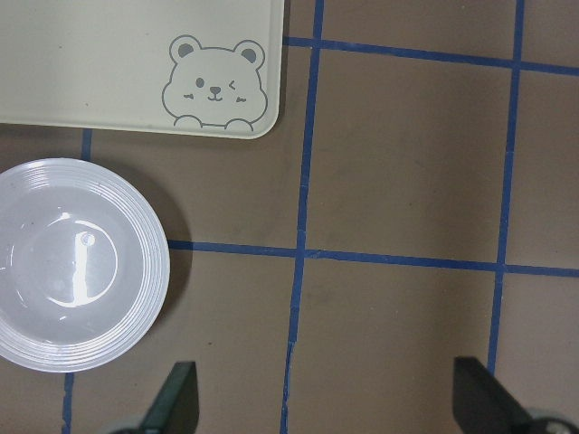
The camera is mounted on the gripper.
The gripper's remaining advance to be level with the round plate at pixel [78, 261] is 302 millimeters.
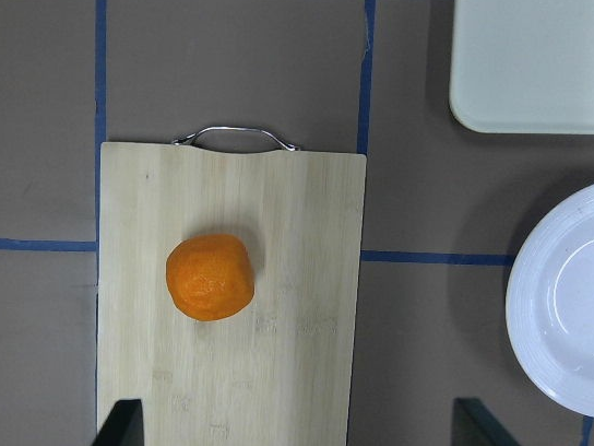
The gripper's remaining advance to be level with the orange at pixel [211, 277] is 252 millimeters.
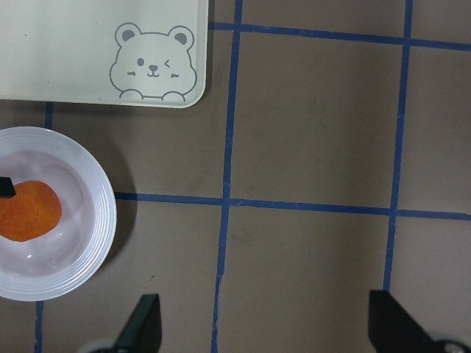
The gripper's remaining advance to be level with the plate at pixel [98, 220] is 288 millimeters.
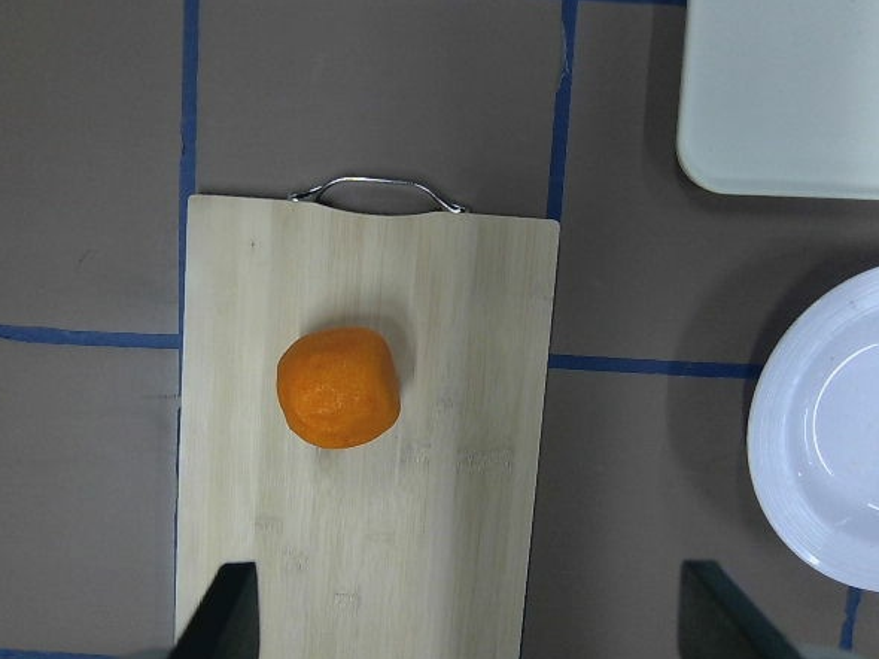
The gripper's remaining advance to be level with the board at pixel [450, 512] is 303 millimeters.
